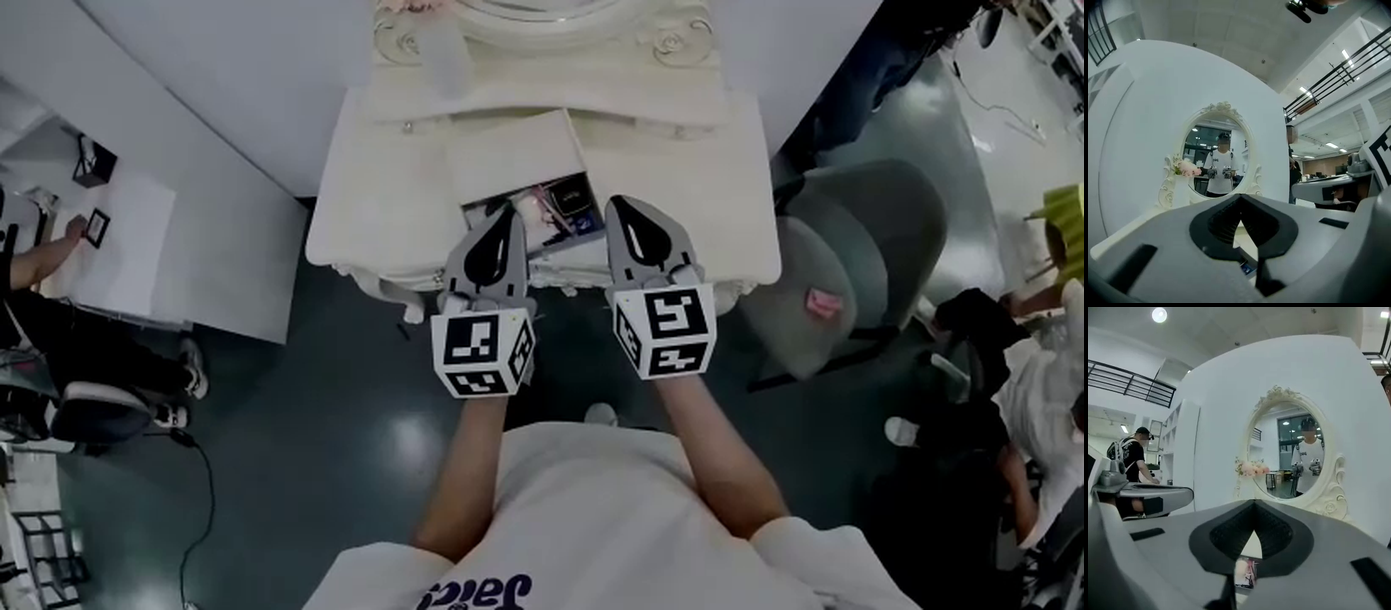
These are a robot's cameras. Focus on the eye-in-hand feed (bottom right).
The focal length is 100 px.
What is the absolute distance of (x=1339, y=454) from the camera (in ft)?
1.021

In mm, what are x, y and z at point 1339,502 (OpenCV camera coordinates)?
(417, 201, 297)

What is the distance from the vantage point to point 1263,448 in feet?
2.109

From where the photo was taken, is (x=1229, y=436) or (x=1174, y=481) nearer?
(x=1229, y=436)

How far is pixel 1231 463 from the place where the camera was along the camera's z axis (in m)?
0.760

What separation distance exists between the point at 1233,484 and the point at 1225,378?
1.068 meters

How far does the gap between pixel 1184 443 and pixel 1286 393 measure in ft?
3.699

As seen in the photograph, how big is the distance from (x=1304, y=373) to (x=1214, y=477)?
3.323ft

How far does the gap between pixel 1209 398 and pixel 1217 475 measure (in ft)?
2.953

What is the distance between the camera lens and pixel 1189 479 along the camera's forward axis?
117.7cm

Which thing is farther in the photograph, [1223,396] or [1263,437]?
[1223,396]

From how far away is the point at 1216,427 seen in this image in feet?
3.051

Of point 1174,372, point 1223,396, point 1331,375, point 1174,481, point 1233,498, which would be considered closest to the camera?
point 1331,375

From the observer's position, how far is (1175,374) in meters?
3.622

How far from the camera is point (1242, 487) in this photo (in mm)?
559

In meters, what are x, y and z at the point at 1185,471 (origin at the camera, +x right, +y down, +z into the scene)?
(-0.621, 0.155, 1.143)

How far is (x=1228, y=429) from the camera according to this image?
806 millimetres

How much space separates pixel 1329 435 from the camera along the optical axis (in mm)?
345

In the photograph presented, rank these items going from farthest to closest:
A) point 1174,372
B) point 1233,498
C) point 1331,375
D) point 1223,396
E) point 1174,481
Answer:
1. point 1174,372
2. point 1174,481
3. point 1223,396
4. point 1233,498
5. point 1331,375

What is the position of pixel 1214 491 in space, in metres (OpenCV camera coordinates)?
(-0.222, 0.290, 0.897)

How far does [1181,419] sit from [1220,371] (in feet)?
2.490

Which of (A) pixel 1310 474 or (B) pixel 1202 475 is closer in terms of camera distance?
(A) pixel 1310 474

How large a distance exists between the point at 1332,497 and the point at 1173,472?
1.328 meters
